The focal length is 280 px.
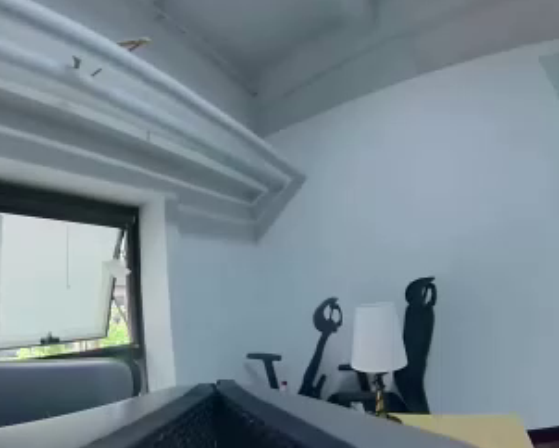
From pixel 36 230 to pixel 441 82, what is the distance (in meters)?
2.73

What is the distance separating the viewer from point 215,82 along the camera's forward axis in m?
2.19

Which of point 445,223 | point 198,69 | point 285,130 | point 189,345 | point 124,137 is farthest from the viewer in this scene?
point 285,130

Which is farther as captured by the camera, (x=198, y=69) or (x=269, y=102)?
(x=269, y=102)

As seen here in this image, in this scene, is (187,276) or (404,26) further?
(404,26)

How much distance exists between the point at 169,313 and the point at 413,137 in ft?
6.27

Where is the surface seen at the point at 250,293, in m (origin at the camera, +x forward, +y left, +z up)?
(2.105, 0.211, -0.534)

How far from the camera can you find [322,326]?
1.43 meters

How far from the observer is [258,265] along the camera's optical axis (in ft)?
7.46

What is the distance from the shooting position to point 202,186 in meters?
1.89

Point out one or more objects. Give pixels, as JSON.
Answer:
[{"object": "table", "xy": [482, 434]}]

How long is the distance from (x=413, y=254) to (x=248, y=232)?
4.007ft

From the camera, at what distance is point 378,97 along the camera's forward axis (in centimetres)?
203.1

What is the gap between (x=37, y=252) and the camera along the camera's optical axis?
1.15 metres

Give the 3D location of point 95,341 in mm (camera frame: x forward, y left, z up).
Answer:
(1420, 1139, -746)

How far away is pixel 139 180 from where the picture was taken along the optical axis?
1403 millimetres

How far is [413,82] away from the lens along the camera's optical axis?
191.4 centimetres

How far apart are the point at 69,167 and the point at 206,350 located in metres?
1.30
